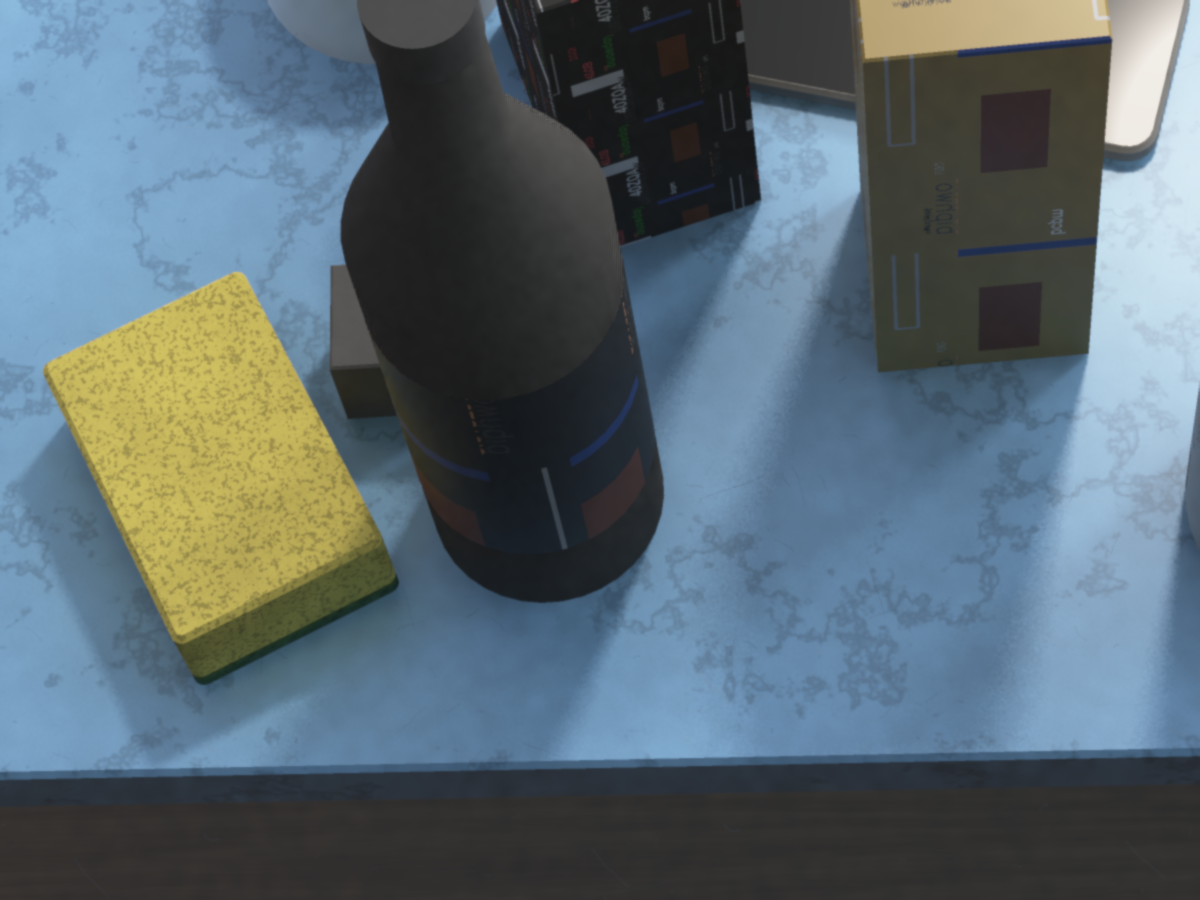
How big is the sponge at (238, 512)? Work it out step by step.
Actual size ≈ 11.7 cm
Edge pixels: (141, 317), (301, 636)
Size in the image = √((301 - 141)² + (636 - 317)²) = 357 px
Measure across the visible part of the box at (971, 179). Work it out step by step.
Actual size ≈ 7.1 cm
Edge pixels: (860, 186), (1101, 173)
Size in the image = √((1101 - 860)² + (186 - 173)²) = 241 px
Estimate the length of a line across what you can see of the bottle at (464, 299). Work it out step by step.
Actual size ≈ 7.4 cm
Edge pixels: (365, 319), (624, 269)
Size in the image = √((624 - 365)² + (319 - 269)²) = 264 px
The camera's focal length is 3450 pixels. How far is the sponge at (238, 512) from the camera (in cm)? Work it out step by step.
Depth = focal length × actual size / size in the image = 3450 × 11.7 / 357 = 113.1 cm
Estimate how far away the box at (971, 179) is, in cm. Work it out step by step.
Depth = focal length × actual size / size in the image = 3450 × 7.1 / 241 = 101.6 cm
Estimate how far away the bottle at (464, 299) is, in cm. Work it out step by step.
Depth = focal length × actual size / size in the image = 3450 × 7.4 / 264 = 96.7 cm
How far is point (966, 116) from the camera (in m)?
0.986
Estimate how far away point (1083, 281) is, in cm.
108.1
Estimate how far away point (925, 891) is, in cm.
178.7
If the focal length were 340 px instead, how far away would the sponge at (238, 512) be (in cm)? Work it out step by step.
Depth = focal length × actual size / size in the image = 340 × 11.7 / 357 = 11.1 cm
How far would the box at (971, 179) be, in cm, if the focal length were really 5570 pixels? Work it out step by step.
Depth = focal length × actual size / size in the image = 5570 × 7.1 / 241 = 164.1 cm
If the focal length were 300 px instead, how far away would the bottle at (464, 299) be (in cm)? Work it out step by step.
Depth = focal length × actual size / size in the image = 300 × 7.4 / 264 = 8.4 cm
